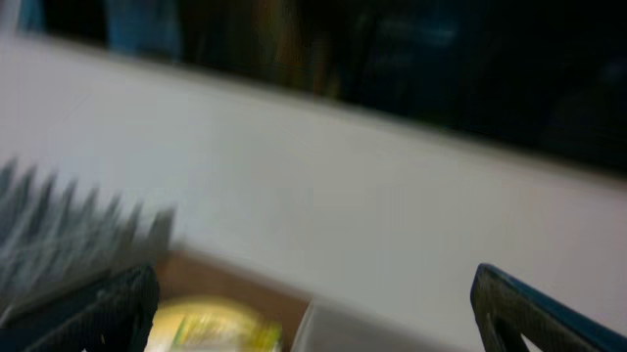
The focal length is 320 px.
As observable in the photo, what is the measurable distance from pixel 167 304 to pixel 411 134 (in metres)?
0.513

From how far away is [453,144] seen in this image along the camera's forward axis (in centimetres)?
59.6

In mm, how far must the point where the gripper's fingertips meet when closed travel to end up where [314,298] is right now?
577

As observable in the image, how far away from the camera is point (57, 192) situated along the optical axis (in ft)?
2.192

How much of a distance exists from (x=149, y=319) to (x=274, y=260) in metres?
0.601

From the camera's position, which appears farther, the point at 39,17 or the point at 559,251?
the point at 39,17

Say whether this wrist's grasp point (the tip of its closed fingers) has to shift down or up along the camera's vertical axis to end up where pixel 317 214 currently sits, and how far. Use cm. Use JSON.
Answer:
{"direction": "down", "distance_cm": 4.7}

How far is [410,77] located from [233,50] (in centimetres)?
44.9

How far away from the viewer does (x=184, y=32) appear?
32.34 inches

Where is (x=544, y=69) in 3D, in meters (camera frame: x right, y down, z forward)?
(0.529, -0.238, 0.714)

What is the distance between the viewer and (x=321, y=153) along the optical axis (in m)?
0.642

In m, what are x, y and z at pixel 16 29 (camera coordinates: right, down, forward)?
(-0.745, -0.367, 0.799)

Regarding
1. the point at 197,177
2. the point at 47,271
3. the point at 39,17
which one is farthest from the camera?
the point at 39,17

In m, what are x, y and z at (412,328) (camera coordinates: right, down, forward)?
(0.200, 0.302, 0.620)

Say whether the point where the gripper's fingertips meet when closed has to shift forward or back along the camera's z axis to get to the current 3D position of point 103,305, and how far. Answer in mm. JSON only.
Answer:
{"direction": "back", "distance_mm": 24}

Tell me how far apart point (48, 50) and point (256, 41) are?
50.6 centimetres

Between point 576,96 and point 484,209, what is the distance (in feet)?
1.220

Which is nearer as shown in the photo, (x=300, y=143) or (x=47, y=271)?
(x=47, y=271)

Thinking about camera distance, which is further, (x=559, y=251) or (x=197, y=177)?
(x=197, y=177)

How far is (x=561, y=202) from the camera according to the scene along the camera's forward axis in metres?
0.558

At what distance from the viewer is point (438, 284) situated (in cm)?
60.6

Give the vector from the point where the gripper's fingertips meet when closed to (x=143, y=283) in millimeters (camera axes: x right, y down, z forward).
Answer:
(-46, -5, -8)

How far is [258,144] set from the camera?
2.193 feet

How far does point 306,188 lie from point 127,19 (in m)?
0.684

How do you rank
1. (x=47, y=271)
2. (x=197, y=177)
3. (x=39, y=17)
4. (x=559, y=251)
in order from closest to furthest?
(x=47, y=271) < (x=559, y=251) < (x=197, y=177) < (x=39, y=17)

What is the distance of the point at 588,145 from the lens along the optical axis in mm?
688

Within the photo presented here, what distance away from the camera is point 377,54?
0.796 meters
